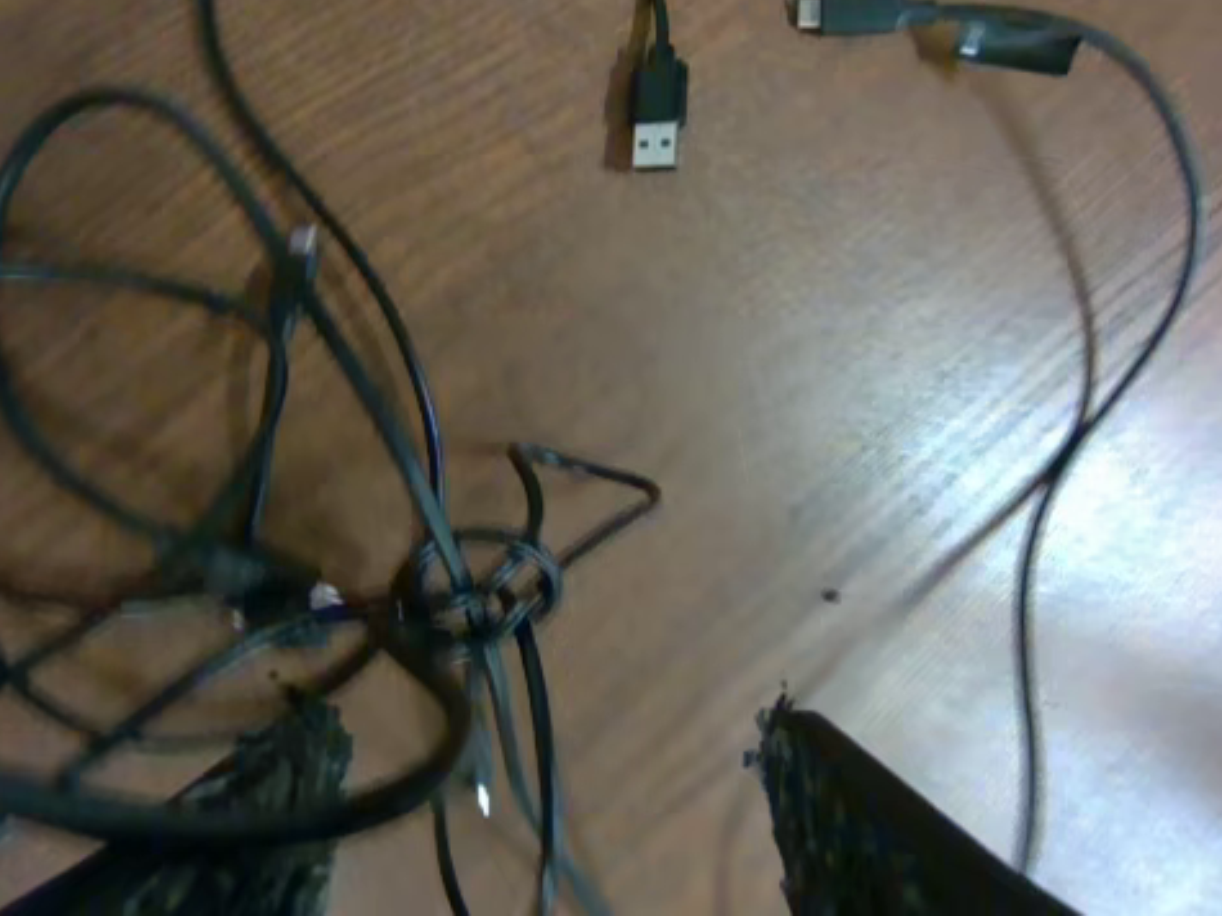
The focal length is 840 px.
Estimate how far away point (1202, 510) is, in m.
0.303
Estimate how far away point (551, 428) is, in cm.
22.8
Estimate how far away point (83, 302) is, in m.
0.193
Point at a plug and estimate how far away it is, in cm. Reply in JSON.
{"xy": [662, 70], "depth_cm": 22.6}
